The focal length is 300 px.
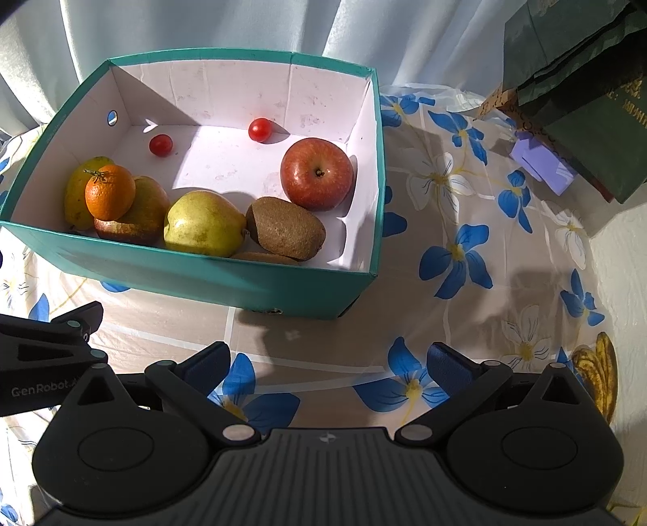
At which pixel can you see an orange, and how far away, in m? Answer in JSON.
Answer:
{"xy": [109, 192], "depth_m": 0.163}

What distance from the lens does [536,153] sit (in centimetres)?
26.9

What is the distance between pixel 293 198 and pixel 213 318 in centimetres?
12.2

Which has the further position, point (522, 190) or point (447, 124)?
point (447, 124)

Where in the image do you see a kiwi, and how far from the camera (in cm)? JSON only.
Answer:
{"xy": [287, 227], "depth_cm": 23.5}

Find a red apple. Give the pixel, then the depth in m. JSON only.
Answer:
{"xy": [318, 174], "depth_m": 0.246}

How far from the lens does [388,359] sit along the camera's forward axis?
24.7cm

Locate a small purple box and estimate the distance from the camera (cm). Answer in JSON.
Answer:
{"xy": [542, 162], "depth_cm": 26.7}

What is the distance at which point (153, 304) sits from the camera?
229 mm

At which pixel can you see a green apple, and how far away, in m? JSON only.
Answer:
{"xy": [202, 225], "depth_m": 0.204}

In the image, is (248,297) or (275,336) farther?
(275,336)

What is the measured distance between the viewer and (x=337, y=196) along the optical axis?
25.1cm

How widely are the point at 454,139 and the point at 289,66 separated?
0.253 metres

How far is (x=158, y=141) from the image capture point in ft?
0.865

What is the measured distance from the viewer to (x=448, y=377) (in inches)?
4.22

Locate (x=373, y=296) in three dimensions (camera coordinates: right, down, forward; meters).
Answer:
(0.041, 0.021, 0.266)

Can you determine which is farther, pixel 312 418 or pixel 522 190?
pixel 522 190

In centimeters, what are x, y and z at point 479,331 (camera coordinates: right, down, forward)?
(15.2, 5.9, 27.1)

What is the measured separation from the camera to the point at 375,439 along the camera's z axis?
0.177 ft

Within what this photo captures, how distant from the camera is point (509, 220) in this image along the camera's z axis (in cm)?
32.5

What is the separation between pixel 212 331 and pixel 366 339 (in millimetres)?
129

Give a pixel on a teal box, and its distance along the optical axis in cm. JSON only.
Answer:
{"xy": [202, 279], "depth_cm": 17.8}

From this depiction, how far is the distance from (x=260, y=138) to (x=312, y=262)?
150 mm
